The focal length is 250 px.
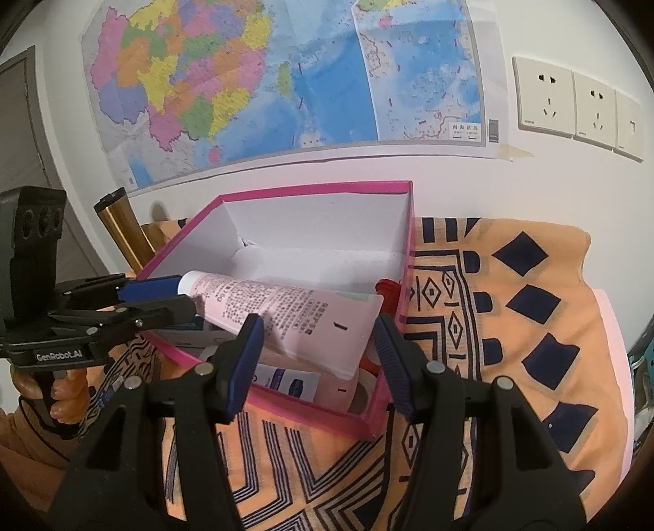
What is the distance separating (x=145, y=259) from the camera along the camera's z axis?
466mm

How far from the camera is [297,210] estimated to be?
33.8 centimetres

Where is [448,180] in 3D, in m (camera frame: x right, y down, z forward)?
(0.161, -0.094, 0.270)

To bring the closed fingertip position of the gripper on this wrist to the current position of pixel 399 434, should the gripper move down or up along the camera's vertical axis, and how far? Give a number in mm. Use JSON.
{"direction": "down", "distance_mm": 109}

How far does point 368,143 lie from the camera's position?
0.283 m

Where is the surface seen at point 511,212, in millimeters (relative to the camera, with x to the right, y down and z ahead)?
(249, -57, 250)

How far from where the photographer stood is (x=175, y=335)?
24.8 centimetres

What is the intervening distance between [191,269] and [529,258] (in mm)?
462

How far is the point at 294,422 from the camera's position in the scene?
191 mm

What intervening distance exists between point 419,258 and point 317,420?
242 millimetres

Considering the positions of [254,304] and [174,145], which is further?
[174,145]

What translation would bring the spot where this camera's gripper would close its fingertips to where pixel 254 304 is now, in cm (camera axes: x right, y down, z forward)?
(-3.6, -0.9, 0.9)

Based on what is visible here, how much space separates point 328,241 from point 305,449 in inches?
10.42

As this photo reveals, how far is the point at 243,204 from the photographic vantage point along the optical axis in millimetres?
367

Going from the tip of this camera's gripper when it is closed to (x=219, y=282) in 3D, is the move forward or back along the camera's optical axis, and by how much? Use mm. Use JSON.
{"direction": "forward", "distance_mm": 32}

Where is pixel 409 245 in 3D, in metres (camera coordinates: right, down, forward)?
(0.068, -0.008, 0.178)

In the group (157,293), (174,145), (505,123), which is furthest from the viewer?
(174,145)

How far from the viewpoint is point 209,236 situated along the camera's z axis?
1.184 feet

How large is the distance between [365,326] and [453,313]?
0.584ft

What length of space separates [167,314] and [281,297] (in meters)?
0.072

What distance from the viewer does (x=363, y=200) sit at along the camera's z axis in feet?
0.952

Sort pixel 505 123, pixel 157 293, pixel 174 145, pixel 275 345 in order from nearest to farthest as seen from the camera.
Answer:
pixel 275 345, pixel 157 293, pixel 505 123, pixel 174 145

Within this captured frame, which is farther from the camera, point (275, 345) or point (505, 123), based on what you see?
point (505, 123)

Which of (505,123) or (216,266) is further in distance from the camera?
(216,266)

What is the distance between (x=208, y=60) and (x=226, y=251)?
0.318 m

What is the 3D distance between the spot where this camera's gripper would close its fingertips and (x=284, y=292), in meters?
0.028

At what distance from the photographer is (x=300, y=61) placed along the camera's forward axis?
0.240 metres
